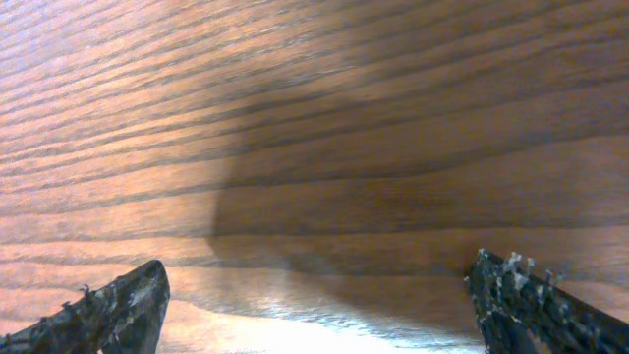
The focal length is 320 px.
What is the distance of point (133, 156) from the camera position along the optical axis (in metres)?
0.131

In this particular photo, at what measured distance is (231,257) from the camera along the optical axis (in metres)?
0.119

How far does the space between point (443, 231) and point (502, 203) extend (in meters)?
0.019

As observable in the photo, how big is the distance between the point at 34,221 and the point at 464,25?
19.4 centimetres

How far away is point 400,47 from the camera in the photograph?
105 mm

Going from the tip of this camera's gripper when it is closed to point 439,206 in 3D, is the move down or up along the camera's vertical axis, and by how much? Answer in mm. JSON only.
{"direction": "up", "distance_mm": 25}

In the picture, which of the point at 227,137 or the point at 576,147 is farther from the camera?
the point at 227,137

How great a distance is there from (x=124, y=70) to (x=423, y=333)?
0.152 metres

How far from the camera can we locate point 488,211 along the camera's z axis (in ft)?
0.317

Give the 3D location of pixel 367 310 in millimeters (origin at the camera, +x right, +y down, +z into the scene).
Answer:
(18, 45, 105)

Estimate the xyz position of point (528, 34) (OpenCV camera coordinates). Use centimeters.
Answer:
(6.5, -4.2, 9.5)

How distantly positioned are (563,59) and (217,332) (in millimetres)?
146

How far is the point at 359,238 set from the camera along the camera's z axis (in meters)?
0.107

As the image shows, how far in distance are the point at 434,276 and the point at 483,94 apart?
0.059m

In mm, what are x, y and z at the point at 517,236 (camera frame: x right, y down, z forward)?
(62, 18, 95)

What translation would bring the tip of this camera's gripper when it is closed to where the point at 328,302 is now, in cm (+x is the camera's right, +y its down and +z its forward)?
(0.6, 0.8, 1.4)

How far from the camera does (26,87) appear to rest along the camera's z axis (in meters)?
0.148

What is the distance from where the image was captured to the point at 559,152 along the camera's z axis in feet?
0.303

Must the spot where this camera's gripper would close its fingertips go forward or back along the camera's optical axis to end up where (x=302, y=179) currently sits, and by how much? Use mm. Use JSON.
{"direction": "forward", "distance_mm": 18}

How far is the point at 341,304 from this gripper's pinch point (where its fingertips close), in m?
0.019

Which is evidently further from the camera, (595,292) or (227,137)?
(227,137)

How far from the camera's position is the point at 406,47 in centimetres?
10.4

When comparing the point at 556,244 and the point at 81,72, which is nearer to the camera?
the point at 556,244

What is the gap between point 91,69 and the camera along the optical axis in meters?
0.138

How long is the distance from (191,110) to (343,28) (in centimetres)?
6.5
